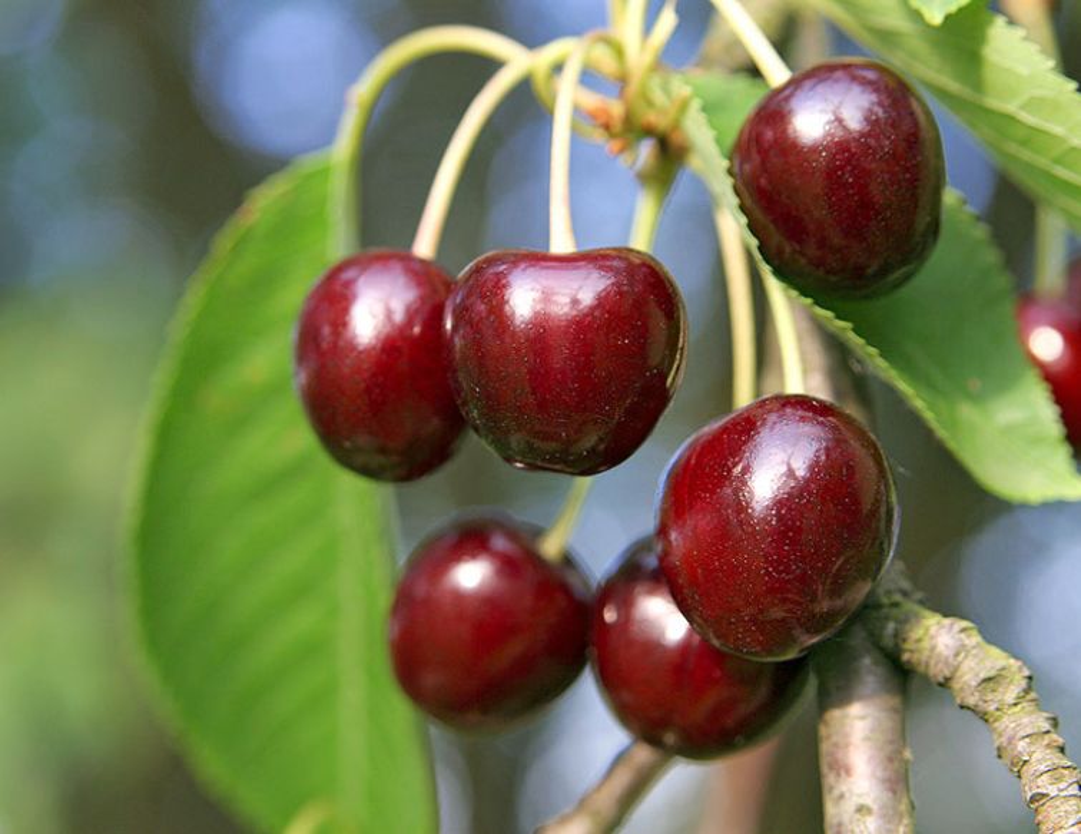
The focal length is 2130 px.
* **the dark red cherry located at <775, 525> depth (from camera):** 17.0 centimetres
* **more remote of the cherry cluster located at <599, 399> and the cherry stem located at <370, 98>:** The cherry stem
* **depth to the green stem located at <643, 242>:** 21.1 centimetres
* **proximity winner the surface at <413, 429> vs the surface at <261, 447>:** The surface at <413, 429>
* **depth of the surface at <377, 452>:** 19.8 centimetres
